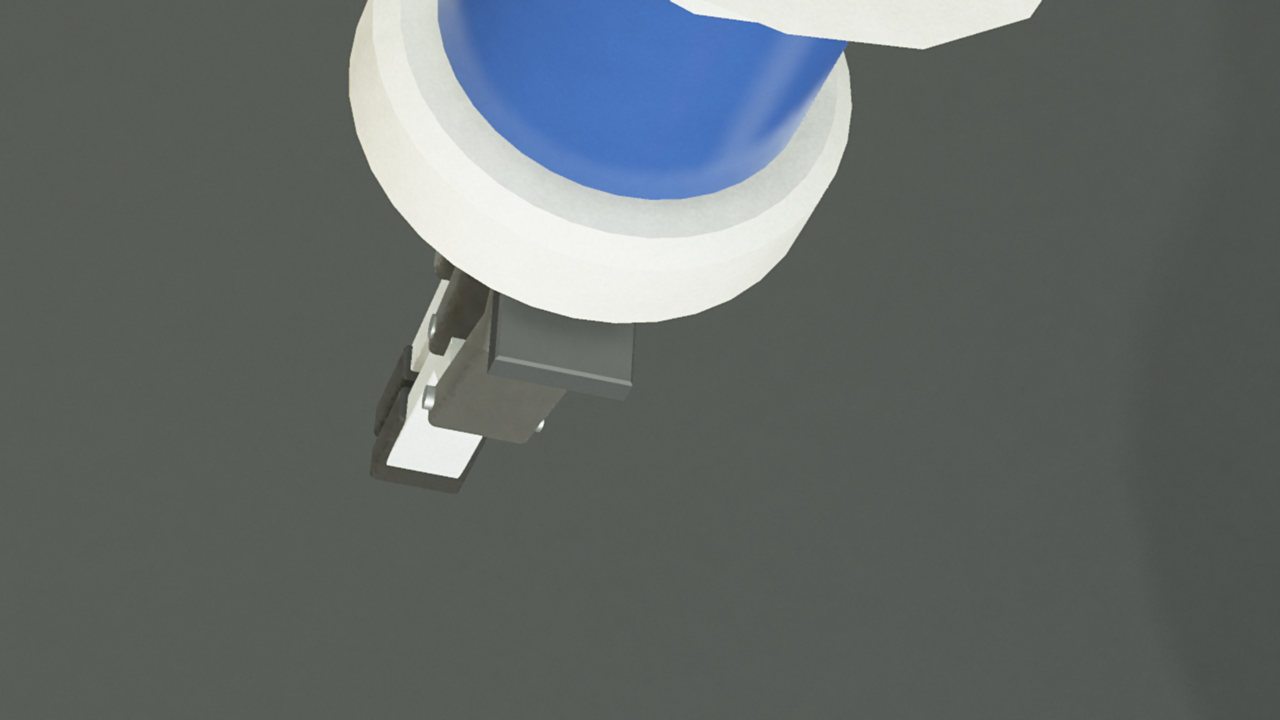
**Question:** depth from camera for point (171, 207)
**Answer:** about 1.208m

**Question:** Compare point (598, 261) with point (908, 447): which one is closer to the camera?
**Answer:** point (598, 261)

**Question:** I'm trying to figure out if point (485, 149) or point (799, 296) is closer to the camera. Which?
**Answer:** point (485, 149)

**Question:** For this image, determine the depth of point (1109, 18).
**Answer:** about 1.244m

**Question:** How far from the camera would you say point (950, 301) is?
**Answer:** about 1.197m

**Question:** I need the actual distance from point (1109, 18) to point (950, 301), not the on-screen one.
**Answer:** about 0.111m

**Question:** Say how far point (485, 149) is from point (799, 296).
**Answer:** about 0.544m

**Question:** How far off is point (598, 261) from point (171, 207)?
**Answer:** about 0.567m

